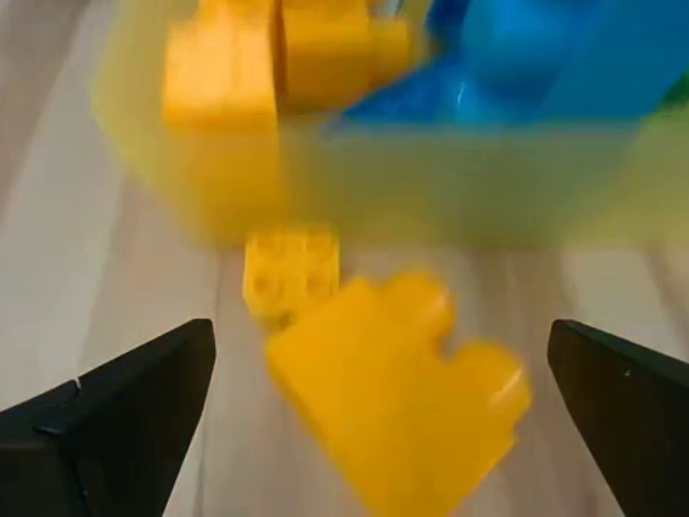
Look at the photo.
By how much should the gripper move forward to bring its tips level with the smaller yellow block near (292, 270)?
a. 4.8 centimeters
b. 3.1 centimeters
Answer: a. 4.8 centimeters
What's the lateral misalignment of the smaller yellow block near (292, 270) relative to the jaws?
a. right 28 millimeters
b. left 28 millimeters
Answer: b. left 28 millimeters
